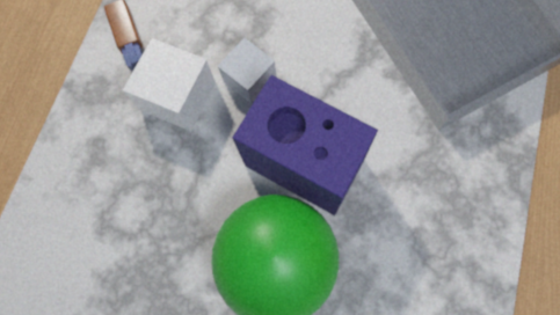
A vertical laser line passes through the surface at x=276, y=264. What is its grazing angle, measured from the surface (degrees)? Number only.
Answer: 81
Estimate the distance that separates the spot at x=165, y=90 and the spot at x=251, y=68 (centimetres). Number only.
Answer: 5.5
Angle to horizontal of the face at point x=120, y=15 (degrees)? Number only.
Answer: 0
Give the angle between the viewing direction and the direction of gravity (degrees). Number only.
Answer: 14
